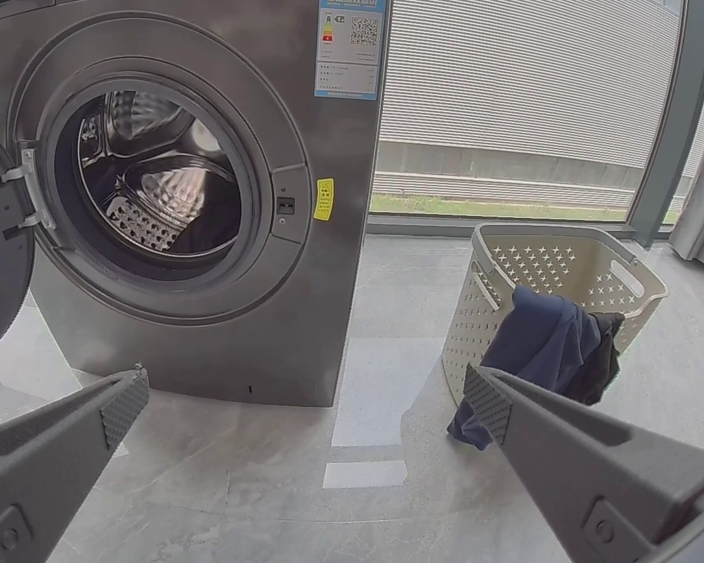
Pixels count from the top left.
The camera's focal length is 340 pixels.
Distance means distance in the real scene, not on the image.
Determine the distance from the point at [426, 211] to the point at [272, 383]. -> 960 mm
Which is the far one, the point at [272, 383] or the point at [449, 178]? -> the point at [449, 178]
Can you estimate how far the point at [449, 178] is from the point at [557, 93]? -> 550 mm
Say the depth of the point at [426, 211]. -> 1332 mm
